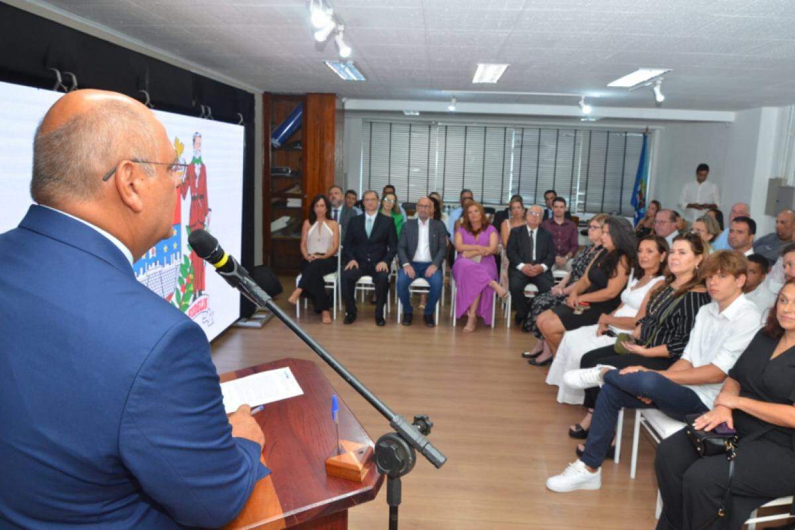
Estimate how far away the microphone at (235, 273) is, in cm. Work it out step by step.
Edge pixels: (191, 231), (266, 307)
Real size across the line of sight: about 23.3 cm
Apparent size = sqrt((266 - 191)^2 + (307 - 231)^2) = 107 px
Focal length: about 570 px
Distance = focal length * real size / apparent size = 570 * 23.3 / 107 = 124.1 cm
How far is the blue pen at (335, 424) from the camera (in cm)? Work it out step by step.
Edge pixels: (334, 394), (336, 455)
Real size across the line of sight: about 15.8 cm
Apparent size = sqrt((336 - 334)^2 + (455 - 394)^2) = 61 px
Distance = focal length * real size / apparent size = 570 * 15.8 / 61 = 147.6 cm
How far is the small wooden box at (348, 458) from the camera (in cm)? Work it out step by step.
Edge pixels: (325, 460), (369, 470)
Real size across the line of sight: about 10.4 cm
Apparent size = sqrt((369 - 325)^2 + (470 - 460)^2) = 45 px
Distance = focal length * real size / apparent size = 570 * 10.4 / 45 = 131.7 cm
